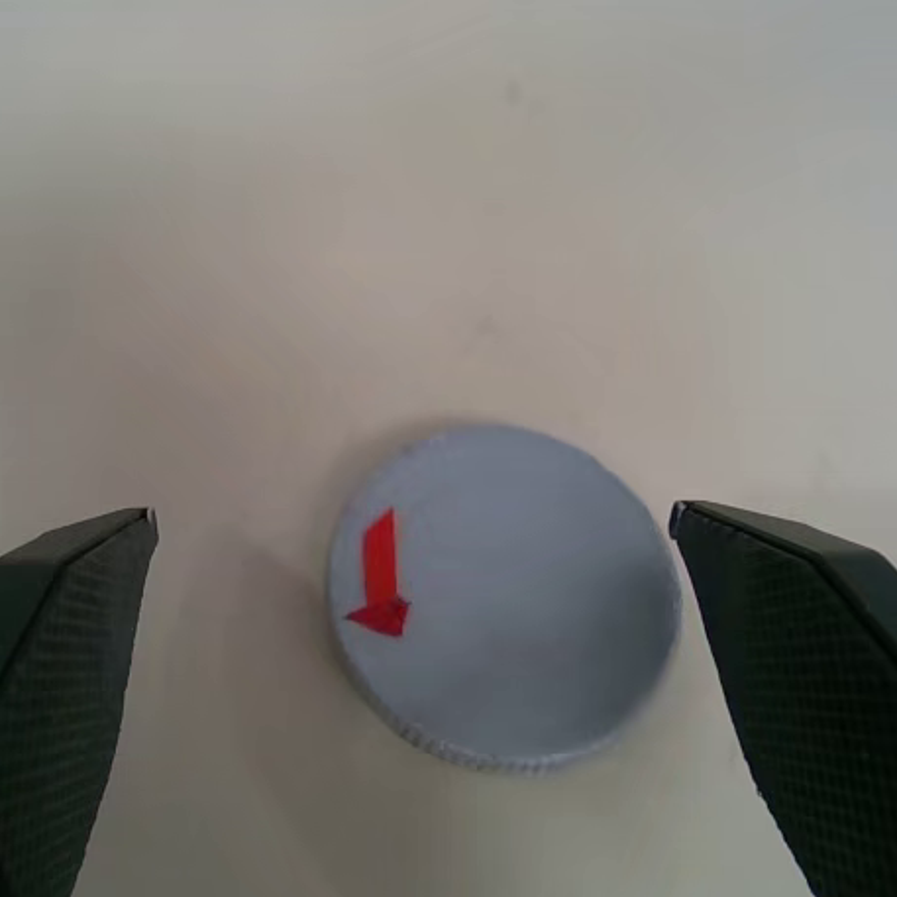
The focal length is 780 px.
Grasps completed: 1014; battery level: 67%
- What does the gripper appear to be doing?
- It seems to be lining up its open fingers around a round grey object, perhaps to grasp it.
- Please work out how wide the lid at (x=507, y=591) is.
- 4.9 centimeters
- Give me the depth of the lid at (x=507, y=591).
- 11.0 centimeters
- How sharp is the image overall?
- It is rather soft and slightly blurry, with little fine detail on the pale surface.
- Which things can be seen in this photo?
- Round grey disc, red arrow marking, two dark gripper fingers, pale surface
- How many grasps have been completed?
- 1014 grasps have been completed.
